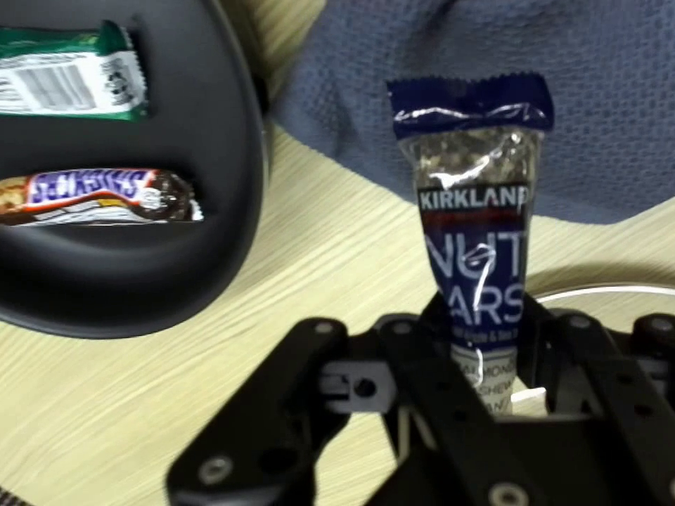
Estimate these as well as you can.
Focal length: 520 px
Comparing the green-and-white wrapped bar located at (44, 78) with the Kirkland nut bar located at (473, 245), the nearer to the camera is the Kirkland nut bar.
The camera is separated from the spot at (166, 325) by 12.8 in.
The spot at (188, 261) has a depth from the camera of 13.7 in.
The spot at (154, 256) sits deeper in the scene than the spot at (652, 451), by 11.2 in.
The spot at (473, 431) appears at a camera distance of 3.3 in.
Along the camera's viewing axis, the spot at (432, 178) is 4.8 in out.
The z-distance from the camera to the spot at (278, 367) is 4.4 in.
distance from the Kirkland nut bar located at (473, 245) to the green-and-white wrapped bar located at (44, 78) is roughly 10.0 in
